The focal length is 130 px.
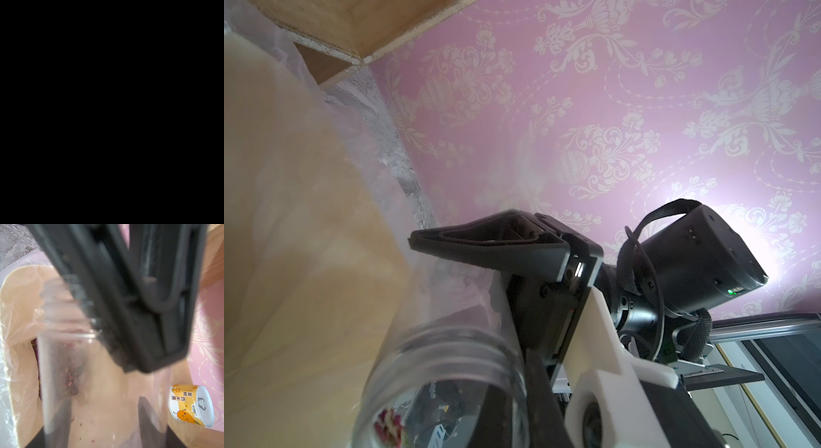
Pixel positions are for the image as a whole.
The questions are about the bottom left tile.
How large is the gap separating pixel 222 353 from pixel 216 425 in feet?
0.681

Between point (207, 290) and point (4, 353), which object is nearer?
point (4, 353)

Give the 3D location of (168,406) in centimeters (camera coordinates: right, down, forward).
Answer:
(12.5, 14.8, 29.5)

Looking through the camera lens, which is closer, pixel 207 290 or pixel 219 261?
pixel 219 261

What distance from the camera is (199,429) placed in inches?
14.22

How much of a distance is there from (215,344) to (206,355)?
0.128ft

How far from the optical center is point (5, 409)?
0.297ft

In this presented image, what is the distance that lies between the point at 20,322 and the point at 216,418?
552mm

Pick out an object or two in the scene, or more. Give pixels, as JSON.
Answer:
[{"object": "clear jar", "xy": [60, 350]}]

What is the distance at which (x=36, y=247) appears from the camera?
415 mm

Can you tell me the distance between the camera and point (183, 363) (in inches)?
15.80

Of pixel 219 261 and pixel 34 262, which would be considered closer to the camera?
pixel 34 262

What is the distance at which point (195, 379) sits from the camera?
43.8 centimetres

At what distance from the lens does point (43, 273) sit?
0.140 m

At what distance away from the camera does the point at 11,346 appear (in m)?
0.104

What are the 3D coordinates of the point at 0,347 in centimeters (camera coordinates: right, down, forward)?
(-8.8, 0.9, 9.3)

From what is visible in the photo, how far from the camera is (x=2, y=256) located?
13.46 inches

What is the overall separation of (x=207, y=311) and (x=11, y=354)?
48.9 cm
